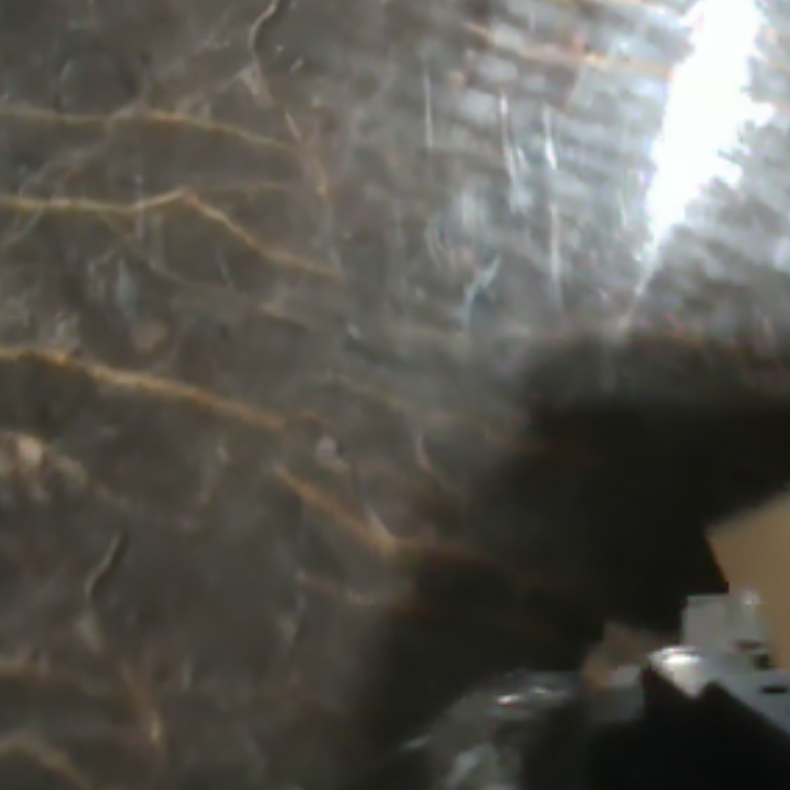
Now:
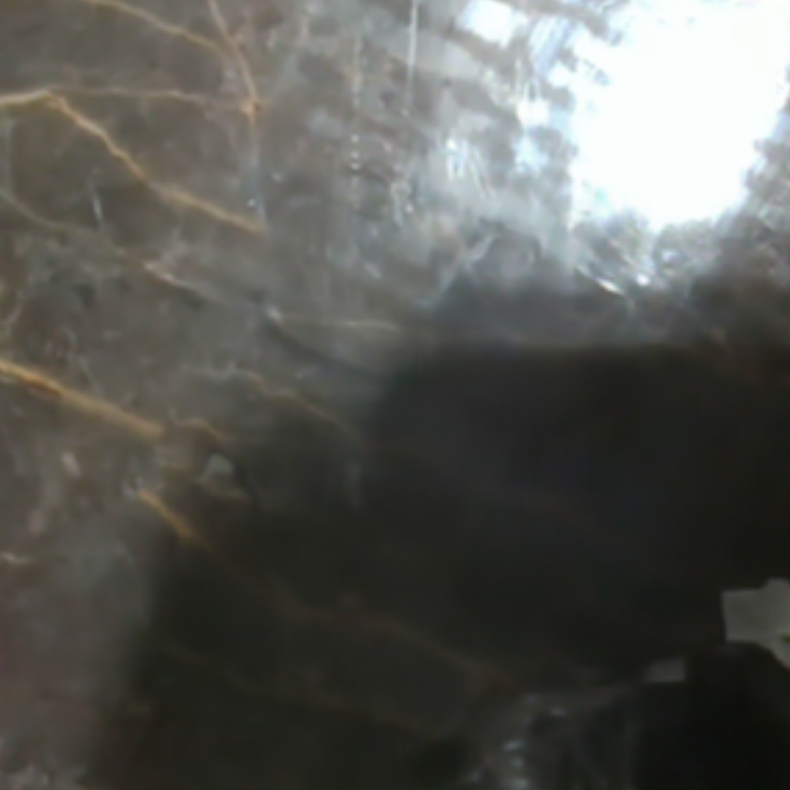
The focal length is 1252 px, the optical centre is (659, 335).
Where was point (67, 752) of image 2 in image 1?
[239, 658]
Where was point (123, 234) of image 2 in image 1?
[244, 286]
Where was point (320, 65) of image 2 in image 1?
[368, 153]
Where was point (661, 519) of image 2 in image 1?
[642, 451]
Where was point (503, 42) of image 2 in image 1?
[492, 122]
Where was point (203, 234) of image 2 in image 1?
[299, 280]
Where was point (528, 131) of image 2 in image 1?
[516, 182]
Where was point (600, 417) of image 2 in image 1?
[589, 382]
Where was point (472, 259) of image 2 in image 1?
[487, 277]
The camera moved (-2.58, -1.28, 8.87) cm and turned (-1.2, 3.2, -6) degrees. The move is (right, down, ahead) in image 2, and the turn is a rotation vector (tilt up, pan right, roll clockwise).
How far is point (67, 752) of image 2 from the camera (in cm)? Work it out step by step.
Match in image 1: (239, 658)
Lens distortion: small
With the camera's turn undone = (239, 658) rotated by (1.2, -3.2, 6) degrees = (131, 587)
Shift in y = 587 - 752 = -165 px
Pixels from centre = 587 - 335 = 252 px
Depth = (focal length * move down - pixels from centre * move ahead) / shift = (1252 * (-1.28) - 252 * 8.87) / (-165) = (-1602.56 - 2235.24) / (-165) = -3837.8 / (-165) = 23.3 cm
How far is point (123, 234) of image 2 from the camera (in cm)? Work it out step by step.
Match in image 1: (244, 286)
Lens distortion: small
With the camera's turn undone = (244, 286) rotated by (1.2, -3.2, 6) degrees = (173, 211)
Shift in x = 173 - 123 = 50 px
Pixels from centre = 173 - 659 = -486 px
Depth = (focal length * move right - pixels from centre * move ahead) / shift = (1252 * (-2.58) - (-486) * 8.87) / 50 = (-3230.16 - (-4310.82)) / 50 = 1080.66 / 50 = 21.6 cm
